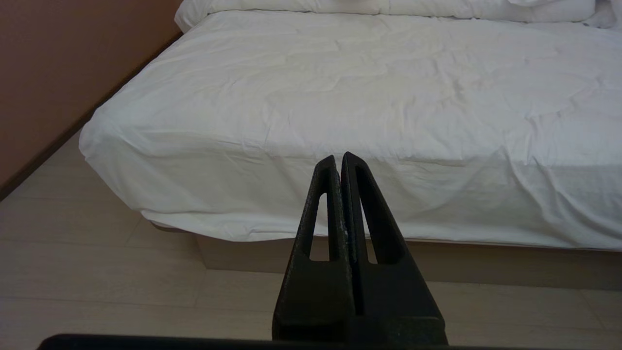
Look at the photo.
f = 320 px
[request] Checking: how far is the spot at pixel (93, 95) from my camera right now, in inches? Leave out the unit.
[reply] 67.7
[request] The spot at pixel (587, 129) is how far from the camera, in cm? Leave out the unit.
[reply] 68.3
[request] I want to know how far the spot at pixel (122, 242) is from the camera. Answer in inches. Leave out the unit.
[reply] 43.7
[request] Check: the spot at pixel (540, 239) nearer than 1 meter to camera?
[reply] yes
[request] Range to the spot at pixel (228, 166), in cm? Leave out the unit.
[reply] 67.8
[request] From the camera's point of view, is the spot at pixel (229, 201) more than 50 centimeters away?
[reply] yes
